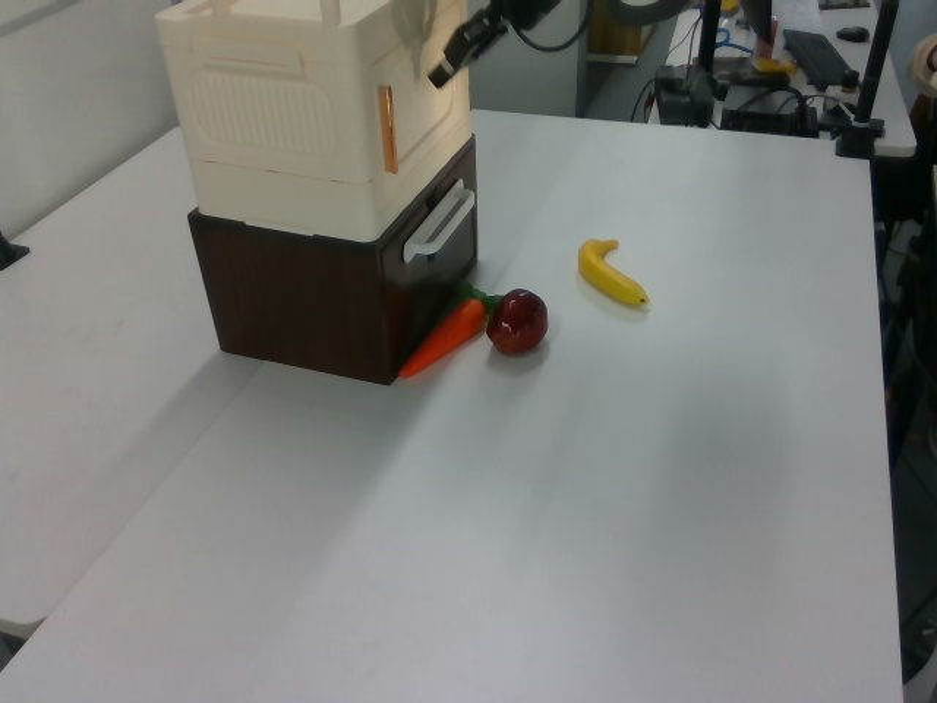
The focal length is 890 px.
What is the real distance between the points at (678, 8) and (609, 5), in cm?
6.6
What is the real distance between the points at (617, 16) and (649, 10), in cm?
3.5
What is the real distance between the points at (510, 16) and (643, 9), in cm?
19.0
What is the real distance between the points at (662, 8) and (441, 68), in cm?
30.6
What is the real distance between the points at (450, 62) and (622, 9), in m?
0.262
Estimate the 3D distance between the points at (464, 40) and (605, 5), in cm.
18.3
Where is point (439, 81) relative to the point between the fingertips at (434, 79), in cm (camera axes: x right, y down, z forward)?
0.8, 0.5, -1.2
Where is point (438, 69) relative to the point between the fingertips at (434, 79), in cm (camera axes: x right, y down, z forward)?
0.6, -0.6, -2.2
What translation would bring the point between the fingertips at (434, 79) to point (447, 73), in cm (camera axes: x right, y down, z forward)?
1.6, -0.2, -1.8
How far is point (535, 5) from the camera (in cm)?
98.0
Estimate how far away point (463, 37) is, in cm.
99.0
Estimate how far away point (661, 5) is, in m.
0.845
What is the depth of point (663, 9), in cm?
84.9
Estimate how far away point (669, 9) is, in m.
0.849
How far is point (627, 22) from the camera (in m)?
0.874
